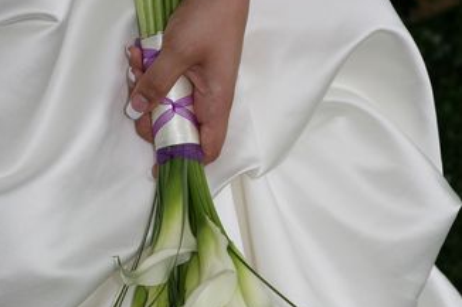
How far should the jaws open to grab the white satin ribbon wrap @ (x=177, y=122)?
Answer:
3 cm
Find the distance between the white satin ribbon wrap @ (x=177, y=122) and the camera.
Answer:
127 cm
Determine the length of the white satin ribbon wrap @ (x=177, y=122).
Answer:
8 cm
